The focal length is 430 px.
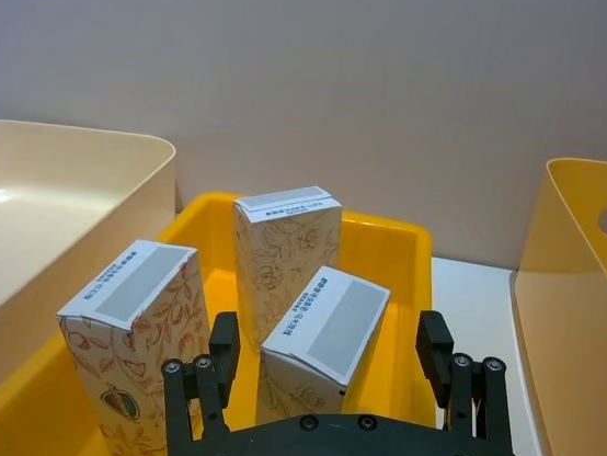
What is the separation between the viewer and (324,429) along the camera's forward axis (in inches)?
4.62

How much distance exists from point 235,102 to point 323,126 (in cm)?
8.4

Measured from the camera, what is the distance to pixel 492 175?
1.222ft

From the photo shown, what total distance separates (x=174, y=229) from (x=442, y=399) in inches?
8.36

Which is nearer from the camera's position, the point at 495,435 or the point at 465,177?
the point at 495,435

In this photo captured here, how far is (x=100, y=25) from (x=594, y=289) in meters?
0.426

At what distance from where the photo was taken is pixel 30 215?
43.4cm

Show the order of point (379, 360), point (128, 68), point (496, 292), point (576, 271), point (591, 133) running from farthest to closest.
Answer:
1. point (128, 68)
2. point (496, 292)
3. point (591, 133)
4. point (379, 360)
5. point (576, 271)

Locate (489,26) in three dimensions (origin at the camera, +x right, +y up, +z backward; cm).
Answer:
(13.7, 14.9, -32.0)

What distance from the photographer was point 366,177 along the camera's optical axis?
0.399 m

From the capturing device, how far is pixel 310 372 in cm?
15.2

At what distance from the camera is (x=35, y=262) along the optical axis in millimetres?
371

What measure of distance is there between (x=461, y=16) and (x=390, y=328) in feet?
0.778

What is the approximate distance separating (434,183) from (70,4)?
0.361 metres

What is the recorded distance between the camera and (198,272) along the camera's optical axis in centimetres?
22.0

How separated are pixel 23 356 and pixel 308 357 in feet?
0.553

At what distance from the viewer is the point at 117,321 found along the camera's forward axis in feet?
0.548

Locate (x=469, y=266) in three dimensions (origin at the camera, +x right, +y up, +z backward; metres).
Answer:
(0.157, -0.037, -0.407)

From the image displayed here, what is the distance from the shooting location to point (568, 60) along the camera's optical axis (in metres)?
0.319

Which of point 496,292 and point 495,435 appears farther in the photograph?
point 496,292

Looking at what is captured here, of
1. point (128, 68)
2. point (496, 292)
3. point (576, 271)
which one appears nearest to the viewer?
point (576, 271)

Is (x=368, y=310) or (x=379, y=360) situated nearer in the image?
(x=368, y=310)

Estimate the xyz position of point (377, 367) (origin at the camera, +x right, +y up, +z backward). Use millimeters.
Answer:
(49, -93, -284)
